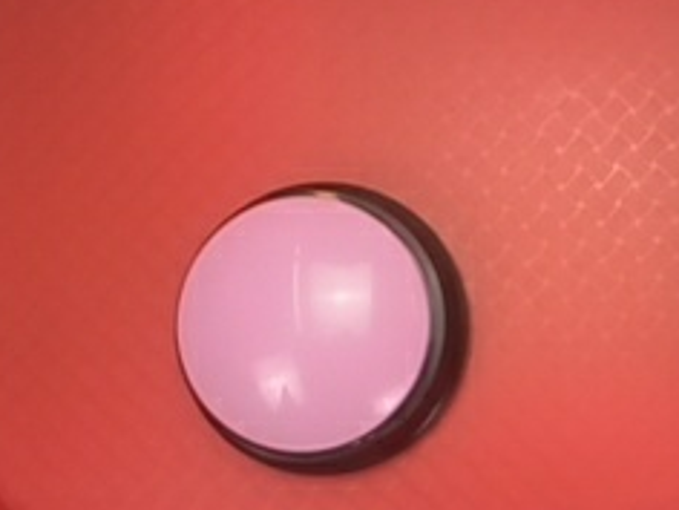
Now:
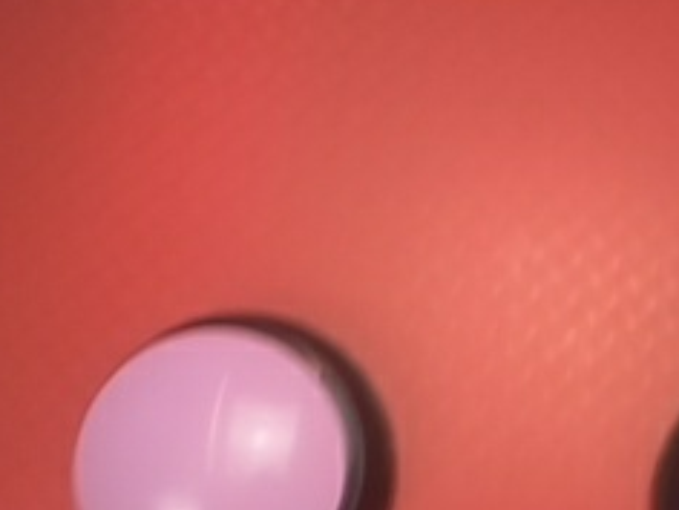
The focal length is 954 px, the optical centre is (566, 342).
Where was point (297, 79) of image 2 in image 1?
out of view
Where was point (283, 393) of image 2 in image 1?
[356, 252]
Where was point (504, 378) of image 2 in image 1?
[558, 216]
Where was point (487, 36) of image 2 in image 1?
out of view
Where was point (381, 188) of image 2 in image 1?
[417, 51]
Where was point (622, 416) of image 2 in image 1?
[673, 237]
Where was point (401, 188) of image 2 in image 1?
[436, 49]
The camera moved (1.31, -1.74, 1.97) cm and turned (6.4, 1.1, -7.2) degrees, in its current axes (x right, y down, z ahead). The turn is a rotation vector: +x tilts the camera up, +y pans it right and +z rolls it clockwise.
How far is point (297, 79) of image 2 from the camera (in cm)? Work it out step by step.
Same point in image 1: out of view, so can't triangulate
Depth ≈ 29.6 cm
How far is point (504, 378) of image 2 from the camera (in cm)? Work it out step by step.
Same point in image 1: (558, 216)
Lens distortion: small
Without the rotation = (558, 216) rotated by (-6.4, -1.1, 7.2) degrees = (549, 322)
Shift in y = 322 − 378 = -56 px
Pixels from centre = 322 − 342 = -20 px
Depth = (focal length × move down − pixels from centre × move ahead) / shift = (954 × (-1.74) − (-20) × 1.97) / (-56) = (-1659.96 − (-39.4)) / (-56) = -1620.56 / (-56) = 28.9 cm
